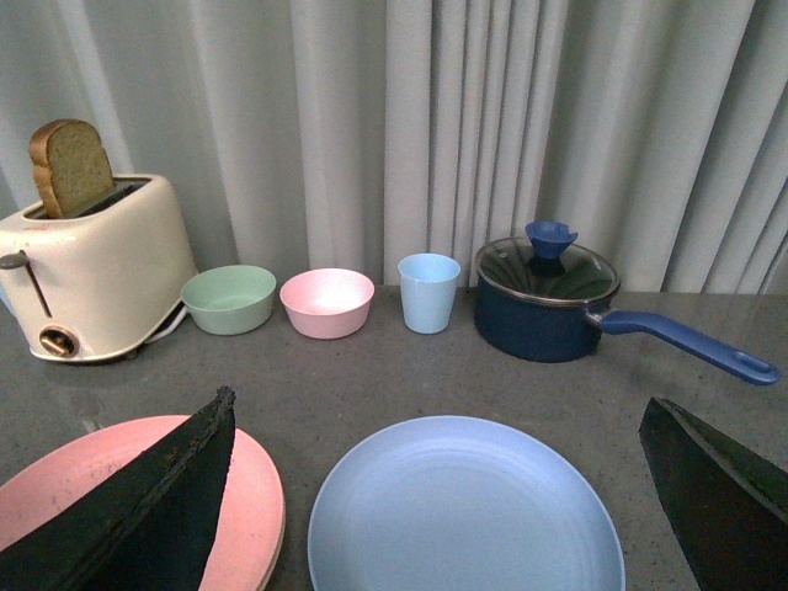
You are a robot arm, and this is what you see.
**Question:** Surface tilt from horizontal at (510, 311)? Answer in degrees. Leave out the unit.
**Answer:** 84

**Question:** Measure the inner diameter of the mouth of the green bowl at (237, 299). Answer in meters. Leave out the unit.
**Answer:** 0.112

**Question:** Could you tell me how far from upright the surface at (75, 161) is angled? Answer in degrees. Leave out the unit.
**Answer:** 0

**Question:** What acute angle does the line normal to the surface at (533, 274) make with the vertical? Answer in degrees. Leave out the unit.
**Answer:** 3

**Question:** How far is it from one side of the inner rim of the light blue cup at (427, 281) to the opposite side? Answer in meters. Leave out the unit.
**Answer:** 0.066

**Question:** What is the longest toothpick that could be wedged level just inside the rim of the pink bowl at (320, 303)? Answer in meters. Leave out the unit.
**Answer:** 0.109

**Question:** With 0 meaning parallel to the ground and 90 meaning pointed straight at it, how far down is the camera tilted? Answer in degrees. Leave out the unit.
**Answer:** 30

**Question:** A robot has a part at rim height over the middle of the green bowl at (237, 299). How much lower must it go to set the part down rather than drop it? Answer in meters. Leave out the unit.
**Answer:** 0.036

